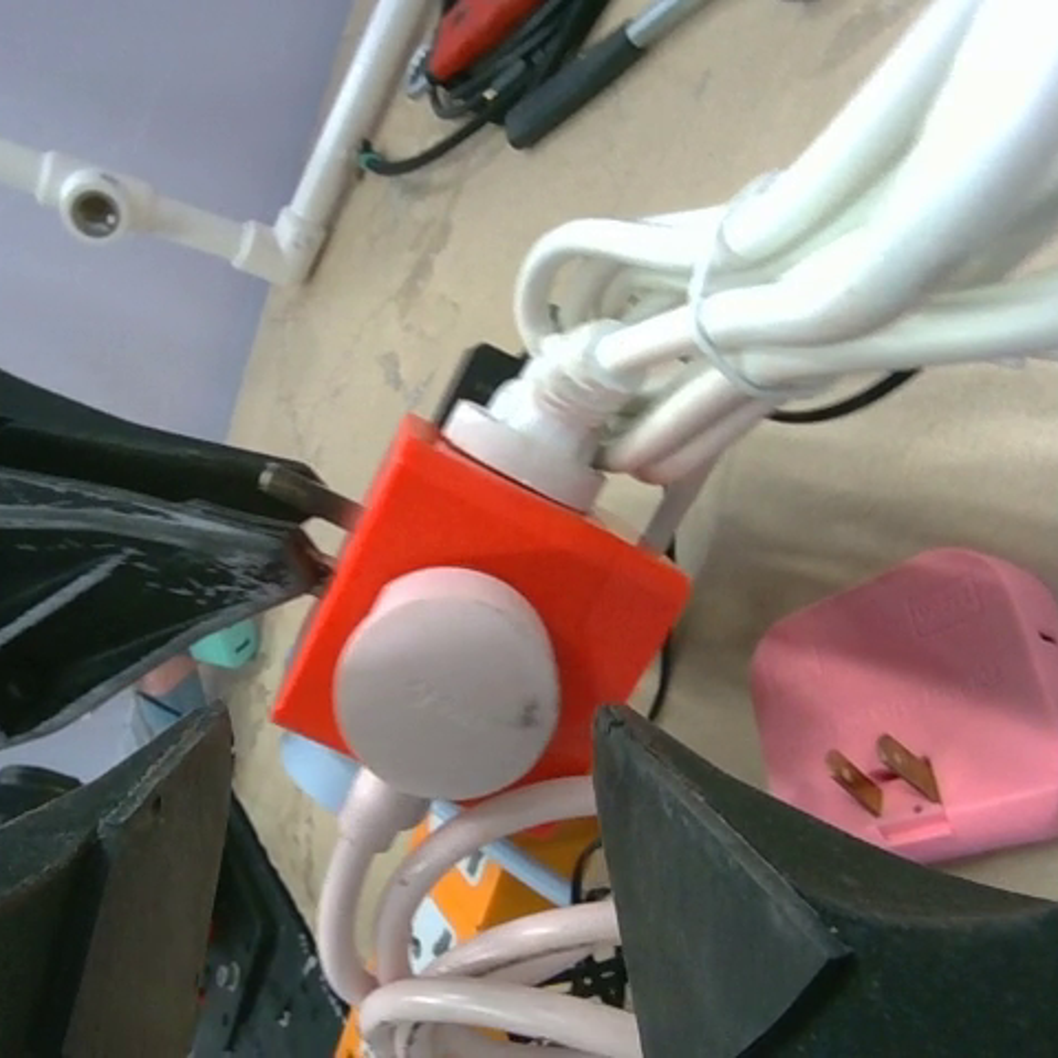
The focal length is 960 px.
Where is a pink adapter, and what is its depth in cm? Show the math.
Position in the image: (931, 721)
Edge pixels: (899, 566), (957, 856)
Apparent size = √((957 - 899)² + (856 - 566)²) = 296 px
Physical size ≈ 5.7 cm
Depth = focal length × physical size / apparent size = 960 × 5.7 / 296 = 18.5 cm
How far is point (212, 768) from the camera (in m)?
0.13
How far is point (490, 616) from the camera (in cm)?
15.2
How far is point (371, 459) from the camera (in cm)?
49.1
